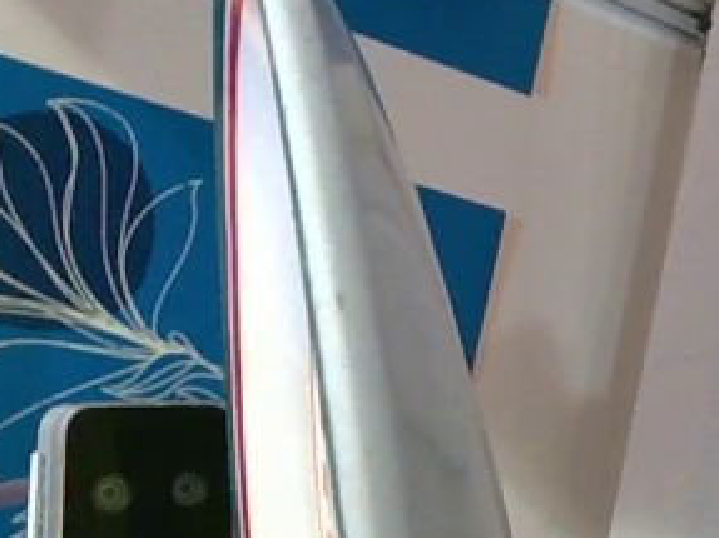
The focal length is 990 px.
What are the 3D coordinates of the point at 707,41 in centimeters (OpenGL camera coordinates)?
(31.0, 20.4, -84.5)

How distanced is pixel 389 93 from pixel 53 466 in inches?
24.90

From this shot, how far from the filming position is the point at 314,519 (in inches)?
7.01

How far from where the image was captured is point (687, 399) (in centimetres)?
74.4

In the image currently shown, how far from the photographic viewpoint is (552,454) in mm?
856

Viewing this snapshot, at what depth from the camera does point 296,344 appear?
0.18 metres

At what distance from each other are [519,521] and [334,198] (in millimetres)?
814

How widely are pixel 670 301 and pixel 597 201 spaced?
0.13 metres

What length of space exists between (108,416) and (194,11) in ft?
1.97

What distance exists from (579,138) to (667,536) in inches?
14.25

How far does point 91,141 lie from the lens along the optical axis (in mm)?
760

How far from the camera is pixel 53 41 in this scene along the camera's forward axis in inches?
29.81

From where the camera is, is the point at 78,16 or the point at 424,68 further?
the point at 424,68

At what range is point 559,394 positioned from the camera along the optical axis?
2.829 ft

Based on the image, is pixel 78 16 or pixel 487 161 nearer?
pixel 78 16

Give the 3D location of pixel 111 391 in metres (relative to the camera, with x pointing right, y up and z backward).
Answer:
(-0.179, -0.090, -0.753)

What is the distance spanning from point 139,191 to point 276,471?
0.60m

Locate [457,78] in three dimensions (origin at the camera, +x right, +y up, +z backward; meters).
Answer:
(0.086, 0.165, -0.850)

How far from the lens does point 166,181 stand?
77.4 cm

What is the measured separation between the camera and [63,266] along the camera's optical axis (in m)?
0.75
